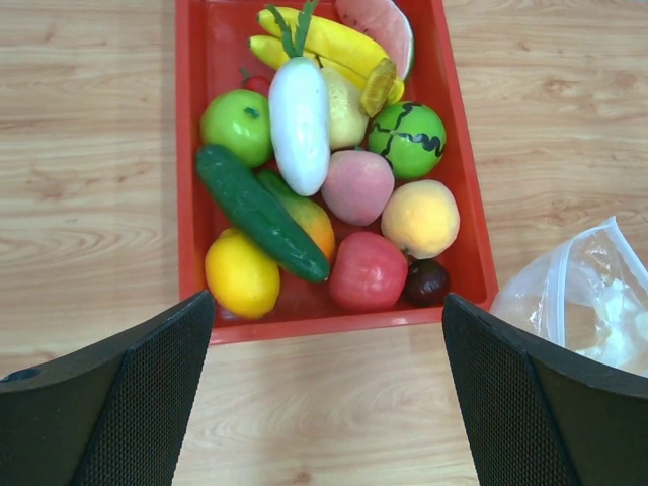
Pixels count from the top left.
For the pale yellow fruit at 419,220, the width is 8 centimetres.
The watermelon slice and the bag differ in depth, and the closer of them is the bag.
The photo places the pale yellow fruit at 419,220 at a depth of 38 centimetres.
